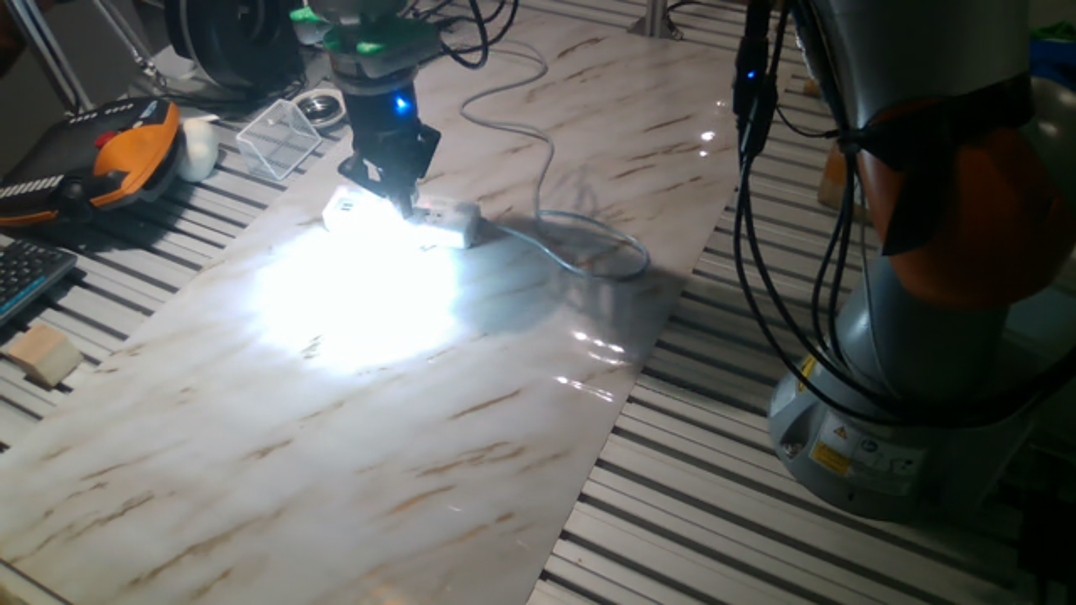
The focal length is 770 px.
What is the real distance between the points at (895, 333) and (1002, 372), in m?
0.096
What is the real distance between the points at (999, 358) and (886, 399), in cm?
9.6
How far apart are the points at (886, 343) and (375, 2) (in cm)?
54.7
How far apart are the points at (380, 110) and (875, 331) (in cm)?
51.8
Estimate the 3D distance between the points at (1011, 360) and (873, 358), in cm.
11.5
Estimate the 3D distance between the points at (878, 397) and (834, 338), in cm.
6.3
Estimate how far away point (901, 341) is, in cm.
66.1
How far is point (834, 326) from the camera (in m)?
0.704
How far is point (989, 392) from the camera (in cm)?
66.1
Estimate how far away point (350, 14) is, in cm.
71.0
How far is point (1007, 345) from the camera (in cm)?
65.4
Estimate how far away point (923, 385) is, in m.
0.652
